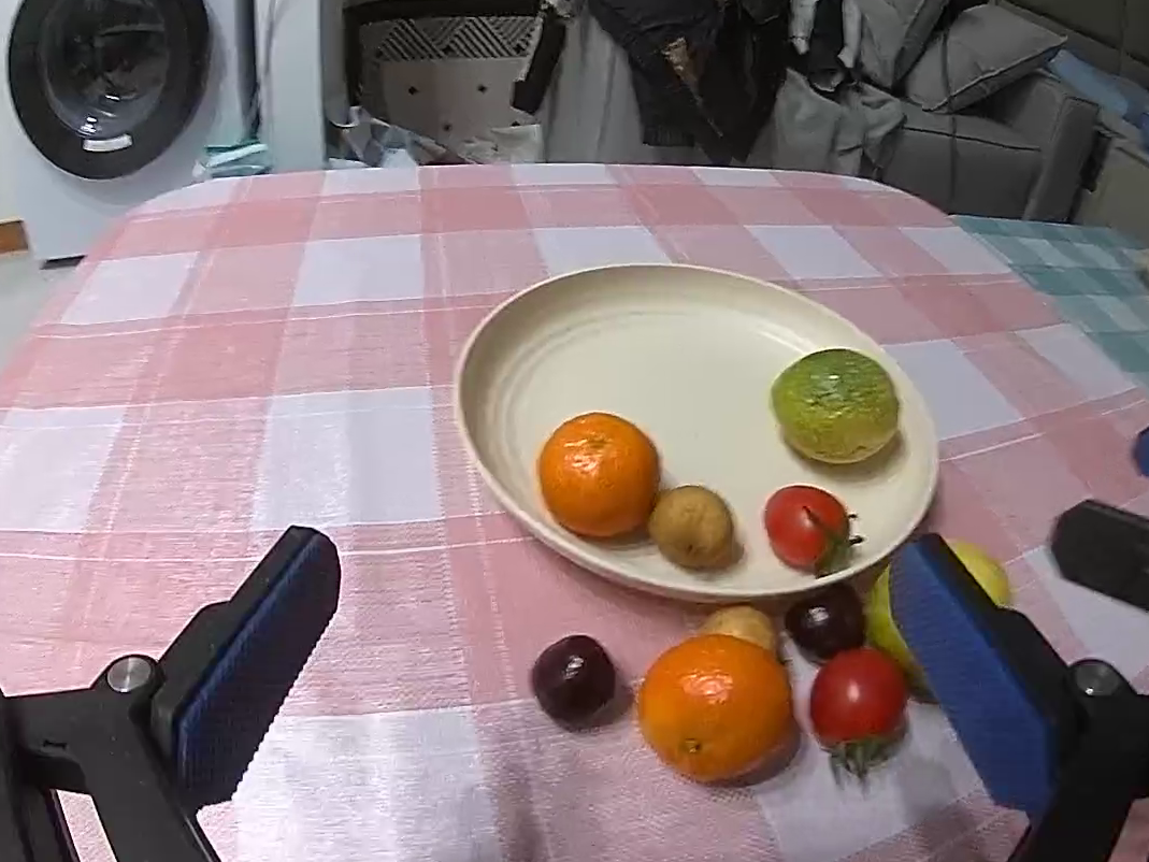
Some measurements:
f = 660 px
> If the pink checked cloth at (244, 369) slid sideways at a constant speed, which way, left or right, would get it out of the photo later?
right
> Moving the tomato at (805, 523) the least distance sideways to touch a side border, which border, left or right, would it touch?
right
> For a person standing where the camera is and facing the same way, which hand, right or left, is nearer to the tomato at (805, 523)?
right
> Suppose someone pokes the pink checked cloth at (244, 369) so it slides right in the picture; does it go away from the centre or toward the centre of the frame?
toward the centre
